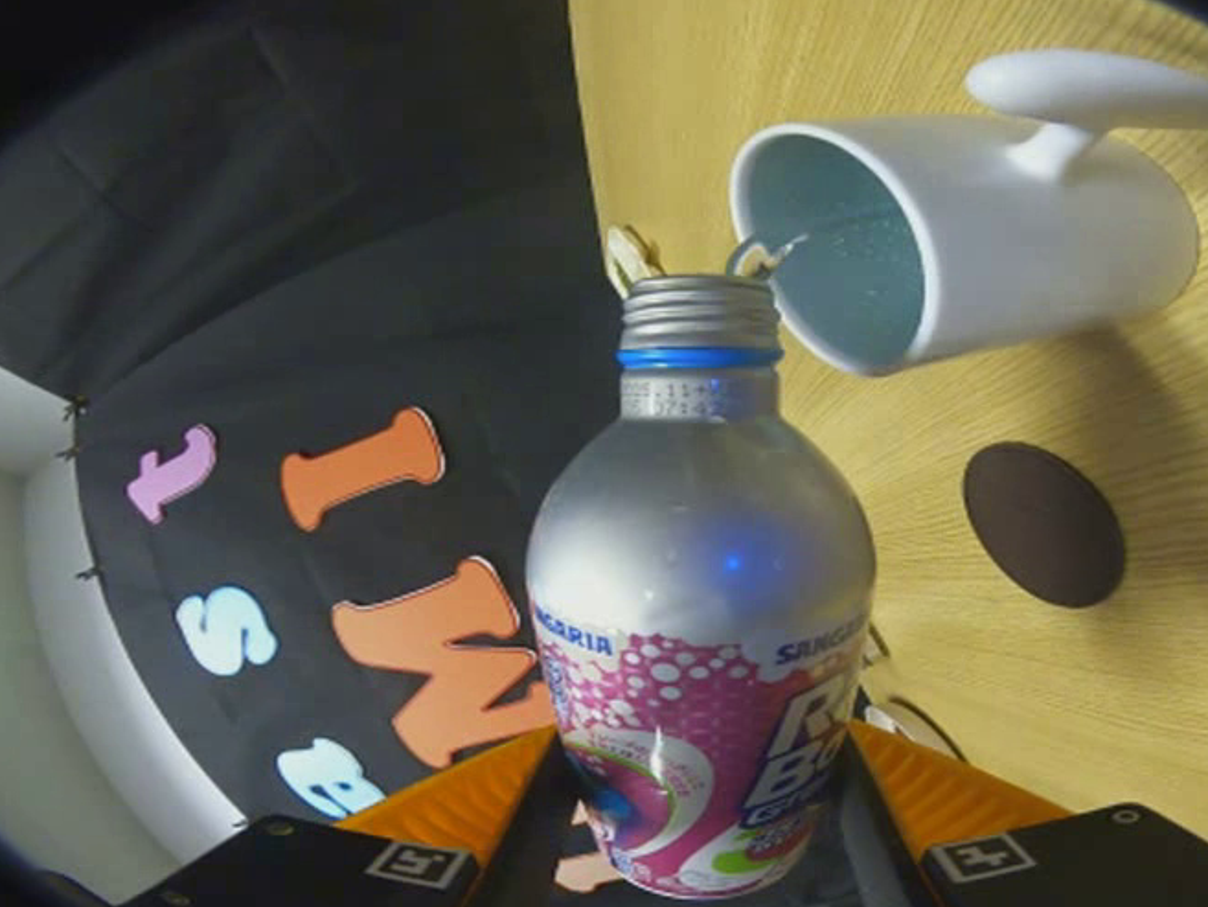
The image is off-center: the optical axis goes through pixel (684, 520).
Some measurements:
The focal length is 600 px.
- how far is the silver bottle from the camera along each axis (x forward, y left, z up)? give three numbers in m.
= (0.085, -0.004, -0.008)
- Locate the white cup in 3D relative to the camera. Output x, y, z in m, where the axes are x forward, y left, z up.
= (0.079, -0.053, 0.055)
